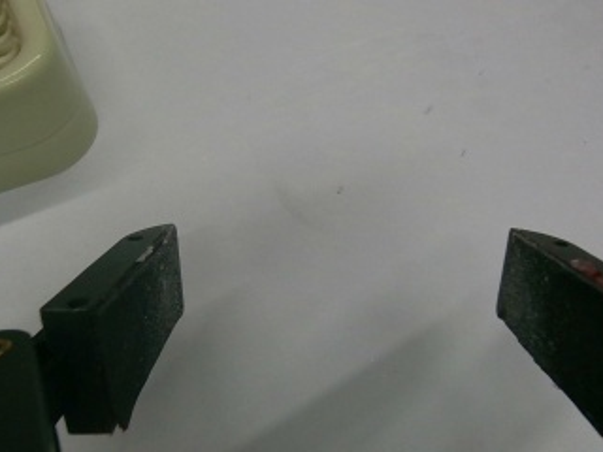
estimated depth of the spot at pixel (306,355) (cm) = 11
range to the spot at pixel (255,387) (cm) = 11
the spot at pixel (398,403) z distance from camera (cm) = 11
